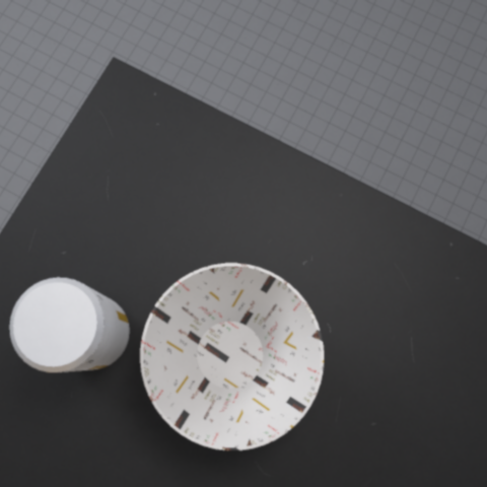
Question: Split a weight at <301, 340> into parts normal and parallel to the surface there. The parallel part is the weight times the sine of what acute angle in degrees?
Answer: 62°.

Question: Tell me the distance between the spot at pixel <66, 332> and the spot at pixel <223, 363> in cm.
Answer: 16.3 centimeters.

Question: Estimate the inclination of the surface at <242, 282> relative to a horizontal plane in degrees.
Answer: 62°.

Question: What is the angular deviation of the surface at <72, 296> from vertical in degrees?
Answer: 90°.

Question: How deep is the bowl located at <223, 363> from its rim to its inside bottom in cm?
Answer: 7.1 centimeters.

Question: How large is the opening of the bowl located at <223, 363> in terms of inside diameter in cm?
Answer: 13.7 centimeters.

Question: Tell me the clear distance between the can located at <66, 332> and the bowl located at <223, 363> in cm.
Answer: 2.2 centimeters.

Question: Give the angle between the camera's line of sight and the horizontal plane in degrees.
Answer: 78°.

